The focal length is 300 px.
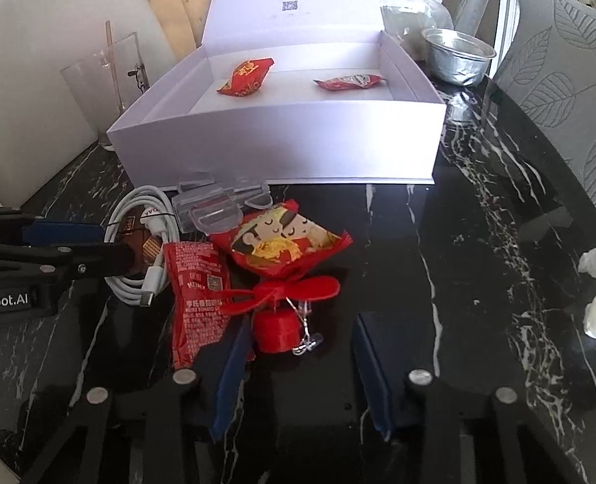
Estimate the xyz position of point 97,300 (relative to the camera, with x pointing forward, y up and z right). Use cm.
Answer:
(15.4, -3.7, -12.4)

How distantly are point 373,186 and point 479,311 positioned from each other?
10.3cm

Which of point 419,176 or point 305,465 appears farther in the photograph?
point 419,176

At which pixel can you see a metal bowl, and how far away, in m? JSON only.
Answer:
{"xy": [459, 54], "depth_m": 0.251}

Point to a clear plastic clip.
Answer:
(214, 210)

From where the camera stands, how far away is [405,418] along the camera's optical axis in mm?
61

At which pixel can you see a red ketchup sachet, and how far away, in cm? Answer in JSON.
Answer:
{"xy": [199, 293], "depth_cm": 13.6}

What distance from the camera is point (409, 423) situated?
60mm

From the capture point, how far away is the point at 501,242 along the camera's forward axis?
152 millimetres

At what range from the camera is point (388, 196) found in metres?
0.18

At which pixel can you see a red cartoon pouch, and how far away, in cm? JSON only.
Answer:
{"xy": [287, 244], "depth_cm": 13.4}

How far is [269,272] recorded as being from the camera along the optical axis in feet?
0.41

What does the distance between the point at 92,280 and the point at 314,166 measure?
16.5 centimetres

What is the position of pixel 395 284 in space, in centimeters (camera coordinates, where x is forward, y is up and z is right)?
(14.4, -2.2, 4.9)

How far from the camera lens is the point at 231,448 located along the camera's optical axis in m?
0.10

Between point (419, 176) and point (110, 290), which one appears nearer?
point (110, 290)

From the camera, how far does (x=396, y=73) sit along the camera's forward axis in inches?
9.63

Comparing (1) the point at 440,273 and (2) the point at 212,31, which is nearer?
(1) the point at 440,273

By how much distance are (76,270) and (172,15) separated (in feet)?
1.28

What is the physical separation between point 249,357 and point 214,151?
0.414ft

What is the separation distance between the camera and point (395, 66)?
24.5 cm
